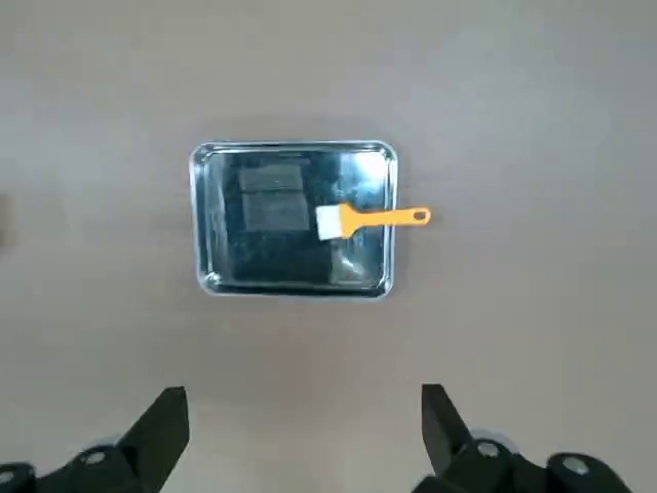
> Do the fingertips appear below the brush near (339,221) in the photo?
Yes.
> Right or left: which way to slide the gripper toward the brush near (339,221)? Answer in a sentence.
I'm going with right.
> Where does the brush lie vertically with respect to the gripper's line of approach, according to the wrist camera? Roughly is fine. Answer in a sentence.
Jog 47 mm up.
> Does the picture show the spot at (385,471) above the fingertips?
No.
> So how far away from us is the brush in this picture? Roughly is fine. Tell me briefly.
Roughly 527 mm from the viewpoint.
